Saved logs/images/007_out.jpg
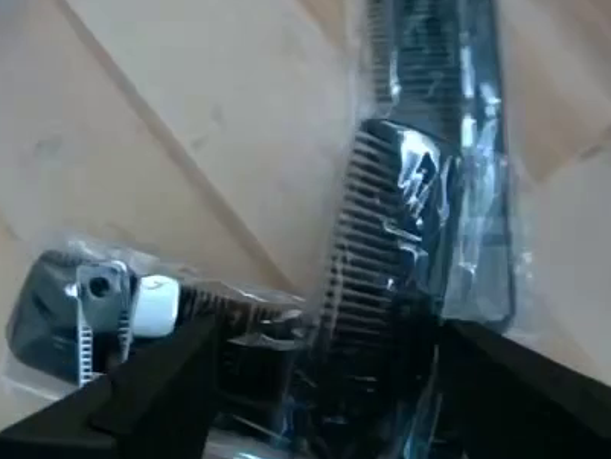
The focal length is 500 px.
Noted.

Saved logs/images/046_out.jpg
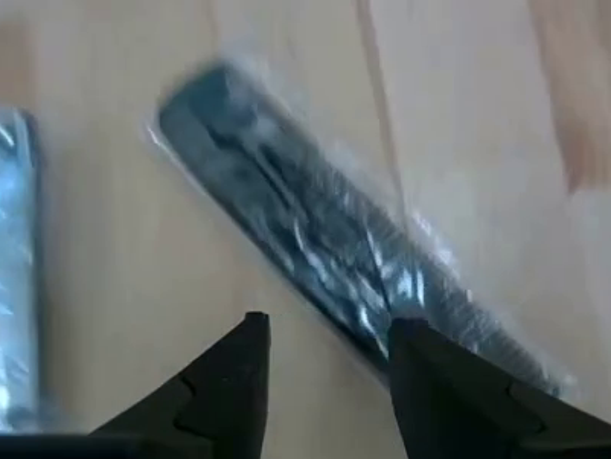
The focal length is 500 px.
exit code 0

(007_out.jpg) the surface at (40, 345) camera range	10.6 cm.
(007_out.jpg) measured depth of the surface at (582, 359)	11.4 cm.
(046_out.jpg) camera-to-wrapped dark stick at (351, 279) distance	12.5 cm.
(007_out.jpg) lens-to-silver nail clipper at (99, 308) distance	10.6 cm.
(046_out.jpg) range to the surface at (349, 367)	12.2 cm.
